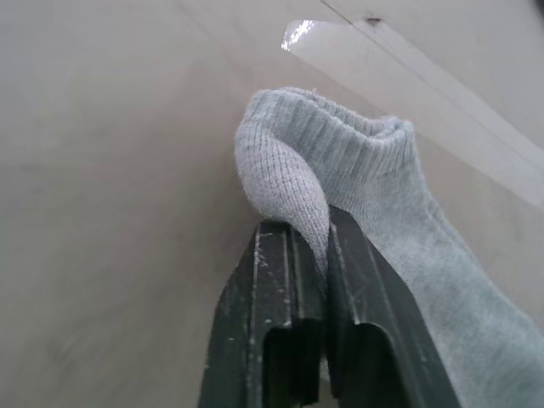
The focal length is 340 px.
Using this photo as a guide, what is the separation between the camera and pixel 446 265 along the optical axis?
0.351ft

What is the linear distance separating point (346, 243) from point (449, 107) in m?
0.166

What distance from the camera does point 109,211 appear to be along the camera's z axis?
0.086 metres

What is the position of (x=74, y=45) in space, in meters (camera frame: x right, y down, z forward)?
(-0.055, -0.044, 0.092)

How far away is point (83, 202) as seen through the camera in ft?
0.274

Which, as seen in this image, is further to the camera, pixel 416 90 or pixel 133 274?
pixel 416 90

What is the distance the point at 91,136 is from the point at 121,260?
0.034 m

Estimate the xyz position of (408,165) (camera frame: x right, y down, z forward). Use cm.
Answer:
(4.4, -1.2, 10.8)

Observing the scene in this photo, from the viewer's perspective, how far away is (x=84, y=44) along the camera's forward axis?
0.094m

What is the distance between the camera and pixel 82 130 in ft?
0.289

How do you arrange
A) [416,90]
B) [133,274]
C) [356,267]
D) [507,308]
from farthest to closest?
[416,90], [507,308], [133,274], [356,267]

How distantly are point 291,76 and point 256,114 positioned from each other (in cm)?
5.0

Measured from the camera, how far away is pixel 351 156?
0.320ft

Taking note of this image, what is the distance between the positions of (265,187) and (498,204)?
17.4cm

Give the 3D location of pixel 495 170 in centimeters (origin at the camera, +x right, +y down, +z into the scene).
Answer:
(13.6, -1.9, 20.1)

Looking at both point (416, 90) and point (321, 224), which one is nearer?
point (321, 224)

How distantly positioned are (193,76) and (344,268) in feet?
0.261

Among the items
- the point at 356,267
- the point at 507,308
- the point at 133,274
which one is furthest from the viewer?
the point at 507,308

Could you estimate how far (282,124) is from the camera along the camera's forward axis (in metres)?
0.086

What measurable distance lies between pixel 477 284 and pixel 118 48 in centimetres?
13.4

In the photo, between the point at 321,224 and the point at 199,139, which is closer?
the point at 321,224

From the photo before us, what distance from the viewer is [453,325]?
0.105m

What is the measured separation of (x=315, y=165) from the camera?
0.096 meters
